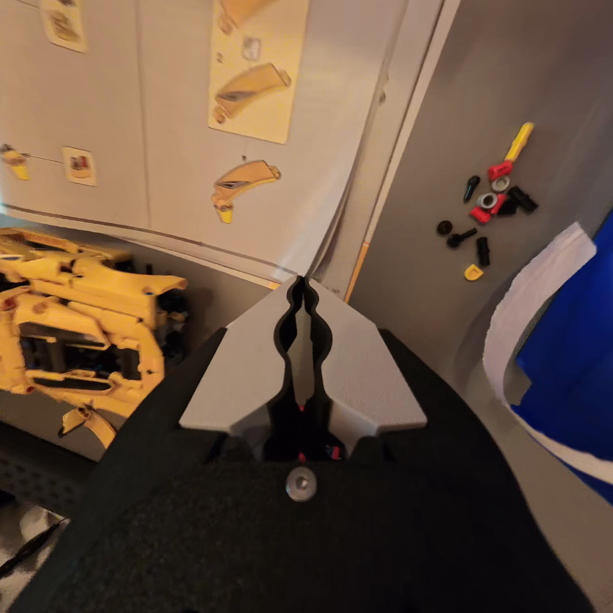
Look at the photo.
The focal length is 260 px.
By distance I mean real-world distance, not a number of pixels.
How far would I have to move to get from pixel column 321, row 14 to pixel column 244, row 172 in a straight line? Use a full sentence. -> Measured point to point, pixel column 321, row 14 and pixel column 244, row 172 are 8.5 centimetres apart.
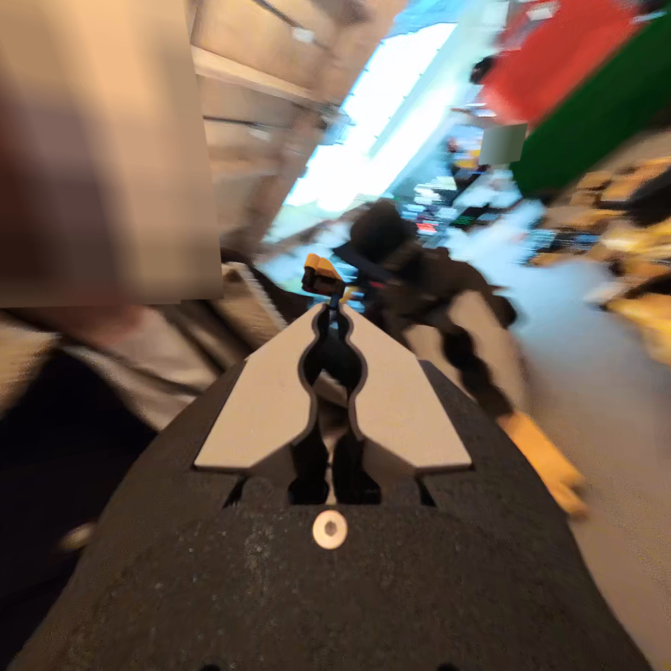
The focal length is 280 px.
How far would I have to move to get from pixel column 542, row 398 to pixel column 247, row 62 in a straight line? Use a full sentence. -> Measured point to point, pixel column 542, row 398 and pixel column 247, row 62 are 463.5 centimetres apart.
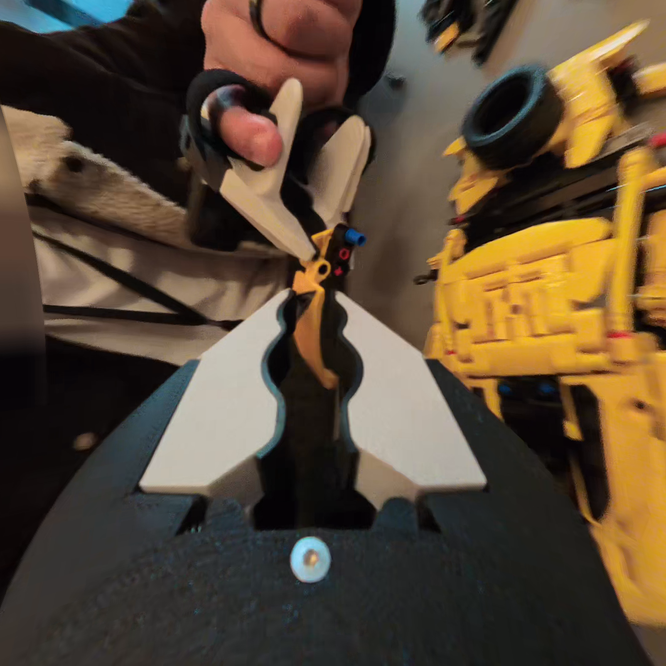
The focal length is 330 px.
How far would I have to move to get from pixel column 102, row 28 to pixel column 239, row 1 in a straight line? Use a full sentence. -> Measured point to point, pixel column 102, row 28 and pixel column 239, row 1 are 30.4 centimetres apart.
